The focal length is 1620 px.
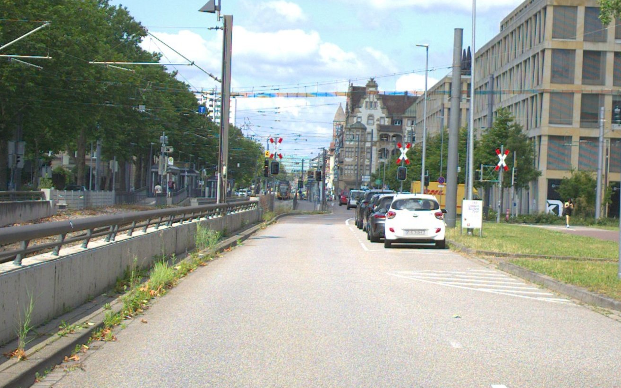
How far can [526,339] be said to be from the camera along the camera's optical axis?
1779 cm

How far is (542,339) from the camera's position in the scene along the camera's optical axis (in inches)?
701

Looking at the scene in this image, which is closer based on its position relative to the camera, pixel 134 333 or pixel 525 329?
pixel 134 333

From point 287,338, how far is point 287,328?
1.30 meters

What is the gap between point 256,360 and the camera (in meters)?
15.1

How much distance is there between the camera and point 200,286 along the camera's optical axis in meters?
25.8

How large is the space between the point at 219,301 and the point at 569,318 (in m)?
4.93

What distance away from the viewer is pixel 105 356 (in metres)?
15.2

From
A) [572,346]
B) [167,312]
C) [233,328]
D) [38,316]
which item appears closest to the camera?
[38,316]

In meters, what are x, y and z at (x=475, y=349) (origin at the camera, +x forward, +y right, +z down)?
(16.41, 1.68, 1.57)

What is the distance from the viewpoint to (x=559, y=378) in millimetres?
13946

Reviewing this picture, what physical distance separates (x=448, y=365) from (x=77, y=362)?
133 inches

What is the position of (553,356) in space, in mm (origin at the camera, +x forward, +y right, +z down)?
(15973, 2407, 1600)

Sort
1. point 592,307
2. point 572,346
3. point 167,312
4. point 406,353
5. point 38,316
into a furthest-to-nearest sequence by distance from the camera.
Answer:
point 592,307, point 167,312, point 572,346, point 406,353, point 38,316

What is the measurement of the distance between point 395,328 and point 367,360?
3684mm

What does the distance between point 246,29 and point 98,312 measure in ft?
104

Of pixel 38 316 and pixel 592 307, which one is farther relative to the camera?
pixel 592 307

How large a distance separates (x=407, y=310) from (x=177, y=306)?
10.1 ft

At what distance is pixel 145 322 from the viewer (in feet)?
61.5

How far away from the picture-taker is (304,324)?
19150 millimetres

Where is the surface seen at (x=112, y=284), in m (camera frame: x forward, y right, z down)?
(20.38, -2.50, 1.14)

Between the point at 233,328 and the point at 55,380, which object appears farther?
the point at 233,328

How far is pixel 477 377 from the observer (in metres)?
14.0
